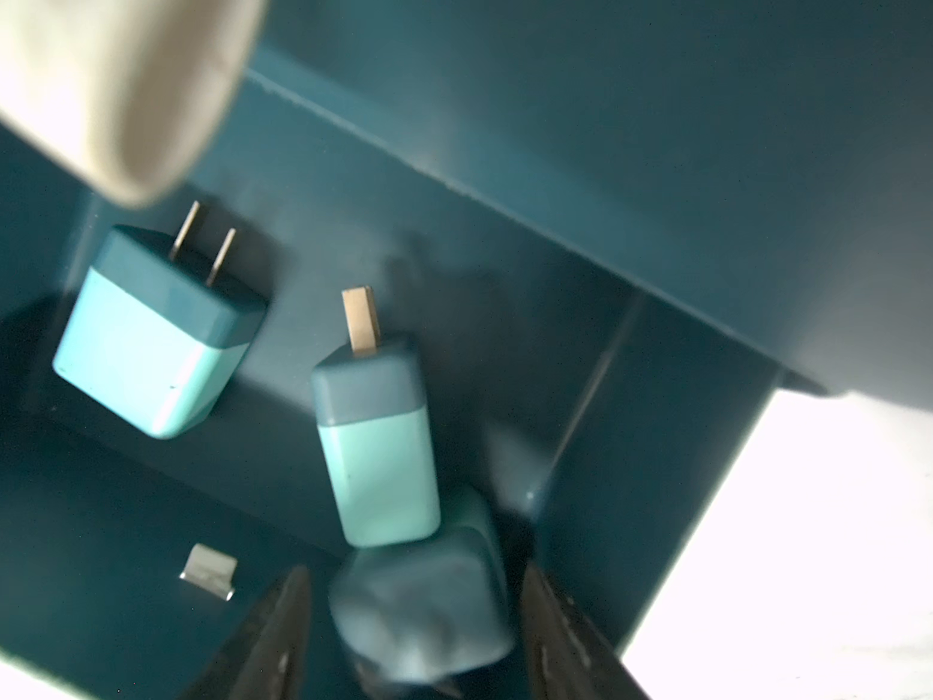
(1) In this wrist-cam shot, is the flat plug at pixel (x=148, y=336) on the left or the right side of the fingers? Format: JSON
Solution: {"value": "left"}
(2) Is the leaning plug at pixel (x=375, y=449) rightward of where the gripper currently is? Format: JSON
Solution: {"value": false}
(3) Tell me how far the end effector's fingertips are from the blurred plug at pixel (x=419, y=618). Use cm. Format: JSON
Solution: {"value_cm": 1.7}
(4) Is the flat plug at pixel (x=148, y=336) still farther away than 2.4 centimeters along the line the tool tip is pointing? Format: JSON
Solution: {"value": true}
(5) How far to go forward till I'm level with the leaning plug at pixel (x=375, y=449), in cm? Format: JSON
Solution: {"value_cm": 2.4}
